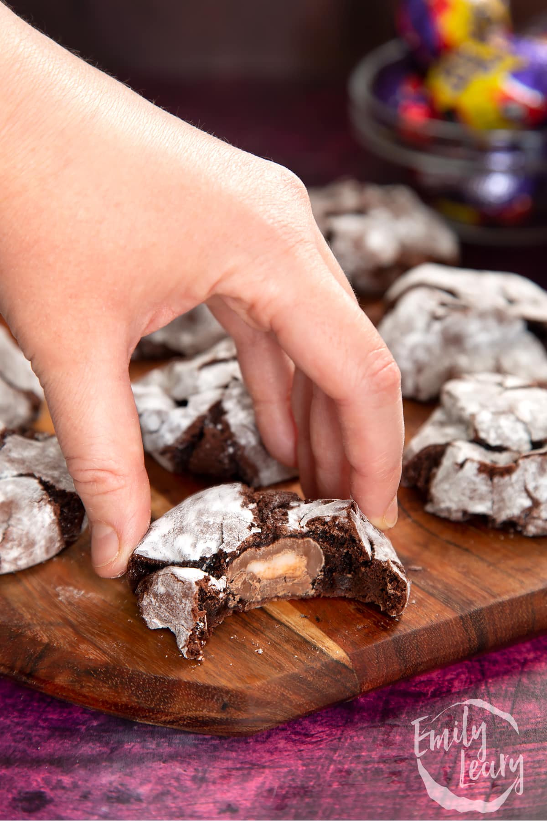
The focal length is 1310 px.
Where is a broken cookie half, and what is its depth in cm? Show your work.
Position in the image: (258, 560)
Opposite edges: (128, 570), (391, 548)
Span in pixels = √((391 − 128)² + (570 − 548)²) = 264 px
True span ≈ 7.8 cm
Distance from the camera = focal length × true span / span in pixels = 1310 × 7.8 / 264 = 38.7 cm
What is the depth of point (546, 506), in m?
0.416
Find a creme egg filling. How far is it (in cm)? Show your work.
Position in the image: (276, 570)
Opposite edges: (228, 585), (323, 556)
Span in pixels = √((323 − 228)² + (585 − 556)²) = 99 px
True span ≈ 2.9 cm
Distance from the camera = focal length × true span / span in pixels = 1310 × 2.9 / 99 = 38.4 cm
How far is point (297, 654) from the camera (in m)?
0.379
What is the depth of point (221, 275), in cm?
37.4
